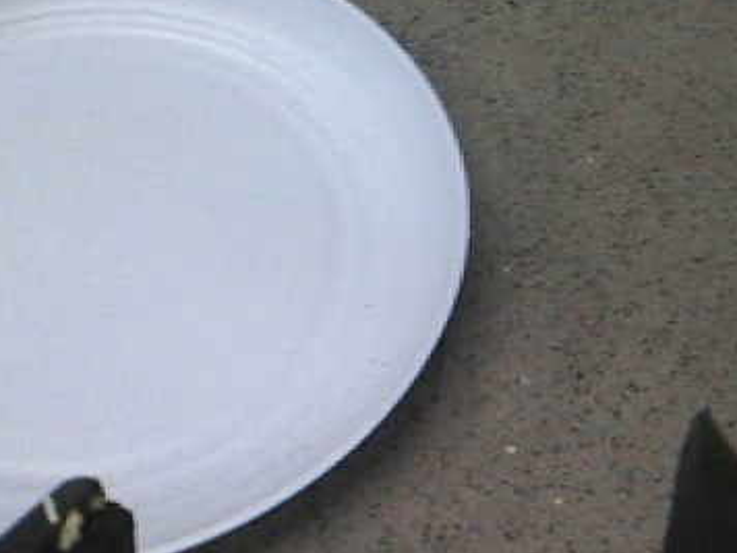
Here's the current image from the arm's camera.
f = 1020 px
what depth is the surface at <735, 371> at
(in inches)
11.7 inches
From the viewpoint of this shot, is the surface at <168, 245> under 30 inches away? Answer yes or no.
yes
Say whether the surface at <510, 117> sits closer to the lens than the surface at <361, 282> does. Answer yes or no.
no
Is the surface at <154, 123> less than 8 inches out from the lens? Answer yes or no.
no
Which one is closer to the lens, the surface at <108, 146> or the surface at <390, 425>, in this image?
the surface at <390, 425>
